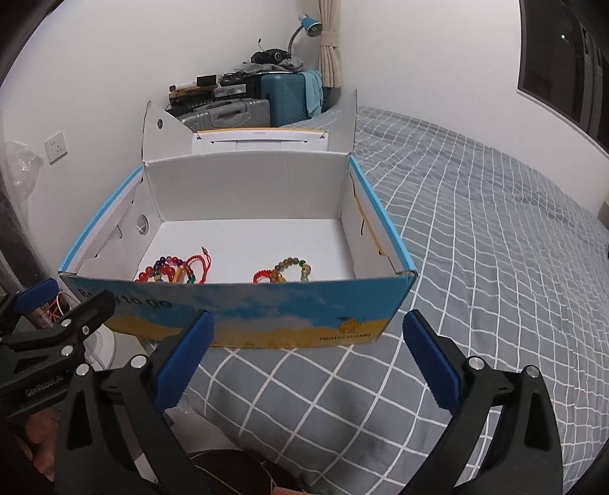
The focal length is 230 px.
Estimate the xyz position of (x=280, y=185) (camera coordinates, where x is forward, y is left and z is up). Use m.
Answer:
(0.350, 0.047, 0.096)

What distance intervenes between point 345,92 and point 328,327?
4.414ft

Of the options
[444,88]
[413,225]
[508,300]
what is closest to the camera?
[508,300]

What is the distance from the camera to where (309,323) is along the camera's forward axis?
193 mm

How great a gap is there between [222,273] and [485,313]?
375mm

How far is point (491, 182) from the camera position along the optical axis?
0.667 metres

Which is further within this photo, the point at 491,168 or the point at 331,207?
the point at 491,168

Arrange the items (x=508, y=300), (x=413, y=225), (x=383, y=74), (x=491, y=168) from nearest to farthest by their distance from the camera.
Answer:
1. (x=508, y=300)
2. (x=413, y=225)
3. (x=491, y=168)
4. (x=383, y=74)

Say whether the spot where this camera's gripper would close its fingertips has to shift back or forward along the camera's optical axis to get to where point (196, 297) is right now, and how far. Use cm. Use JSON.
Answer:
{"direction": "forward", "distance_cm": 2.7}

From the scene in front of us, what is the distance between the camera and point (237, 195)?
0.354 meters

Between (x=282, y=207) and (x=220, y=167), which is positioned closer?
(x=220, y=167)

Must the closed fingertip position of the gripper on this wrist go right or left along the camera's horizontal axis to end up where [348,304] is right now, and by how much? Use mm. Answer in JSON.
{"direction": "right", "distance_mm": 28}

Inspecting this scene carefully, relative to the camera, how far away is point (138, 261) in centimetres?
29.1

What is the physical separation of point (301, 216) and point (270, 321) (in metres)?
0.236

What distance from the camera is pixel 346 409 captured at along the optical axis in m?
0.176

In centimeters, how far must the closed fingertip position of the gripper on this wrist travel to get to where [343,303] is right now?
5.2

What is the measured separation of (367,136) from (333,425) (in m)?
0.963

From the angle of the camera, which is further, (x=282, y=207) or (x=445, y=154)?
(x=445, y=154)

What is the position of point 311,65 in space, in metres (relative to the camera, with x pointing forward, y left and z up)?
(1.027, -0.004, 1.028)

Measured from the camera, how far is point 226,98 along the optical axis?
0.774 m

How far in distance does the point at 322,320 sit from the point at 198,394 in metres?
0.167

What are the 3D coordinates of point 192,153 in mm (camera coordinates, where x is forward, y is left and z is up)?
(501, 295, 238)

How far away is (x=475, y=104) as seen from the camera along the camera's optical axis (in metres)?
0.770

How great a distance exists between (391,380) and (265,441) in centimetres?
14.1

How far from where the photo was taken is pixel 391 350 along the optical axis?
225mm

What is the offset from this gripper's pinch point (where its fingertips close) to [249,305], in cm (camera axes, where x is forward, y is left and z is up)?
(3.7, 4.7, -0.6)

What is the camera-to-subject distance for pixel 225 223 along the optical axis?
375 millimetres
